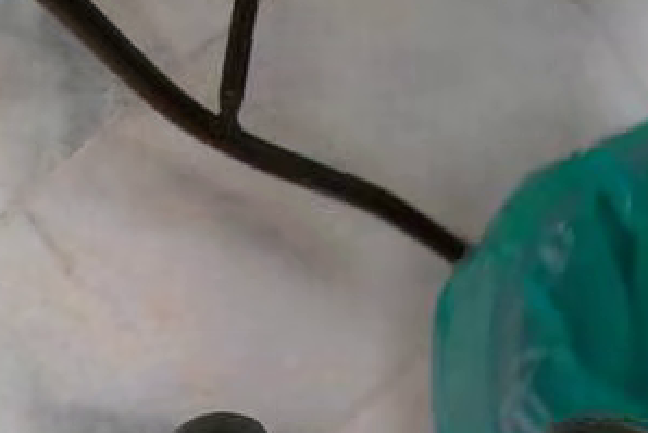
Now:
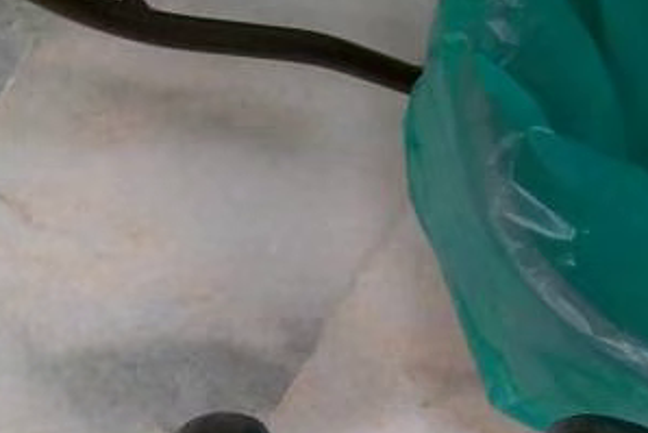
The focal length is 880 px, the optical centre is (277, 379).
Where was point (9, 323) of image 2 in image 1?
[24, 362]
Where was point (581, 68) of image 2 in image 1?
[608, 304]
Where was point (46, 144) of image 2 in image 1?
[105, 209]
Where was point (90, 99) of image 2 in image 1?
[157, 179]
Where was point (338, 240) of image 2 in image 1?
[347, 370]
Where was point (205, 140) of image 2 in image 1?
[251, 246]
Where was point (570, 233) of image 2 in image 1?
out of view
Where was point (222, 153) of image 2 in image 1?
[264, 262]
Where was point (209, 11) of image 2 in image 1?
[286, 134]
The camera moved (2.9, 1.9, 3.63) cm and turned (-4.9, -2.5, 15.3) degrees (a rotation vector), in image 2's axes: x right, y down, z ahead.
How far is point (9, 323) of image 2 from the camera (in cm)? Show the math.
Match in image 1: (24, 362)
Lens distortion: small
With the camera's turn undone = (24, 362) rotated by (4.9, 2.5, -15.3) degrees = (59, 350)
Shift in x = 59 − 9 = 50 px
Pixels from centre = 59 − 277 = -218 px
Depth = (focal length × move right − pixels from centre × move ahead) / shift = (880 × 2.9 − (-218) × 3.63) / 50 = (2552 − (-791.34)) / 50 = 3343.34 / 50 = 66.9 cm
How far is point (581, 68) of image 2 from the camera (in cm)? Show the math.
Match in image 1: (608, 304)
Lens distortion: small
With the camera's turn undone = (608, 304) rotated by (4.9, 2.5, -15.3) degrees = (615, 133)
Shift in y = 133 − 68 = 65 px
Pixels from centre = 133 − 379 = -246 px
Depth = (focal length × move down − pixels from centre × move ahead) / shift = (880 × 1.9 − (-246) × 3.63) / 65 = (1672 − (-892.98)) / 65 = 2564.98 / 65 = 39.5 cm
